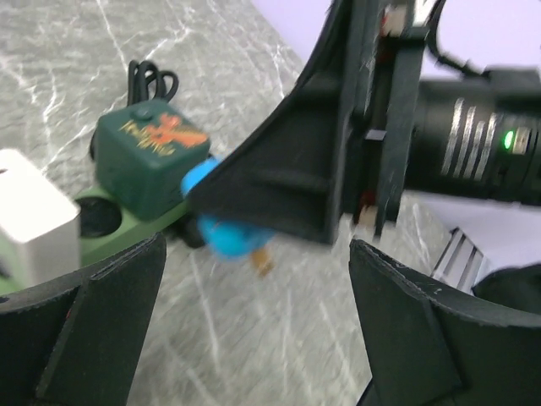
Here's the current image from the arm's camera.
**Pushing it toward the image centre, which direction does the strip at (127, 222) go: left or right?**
Right.

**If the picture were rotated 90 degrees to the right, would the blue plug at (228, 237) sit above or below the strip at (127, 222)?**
Below.

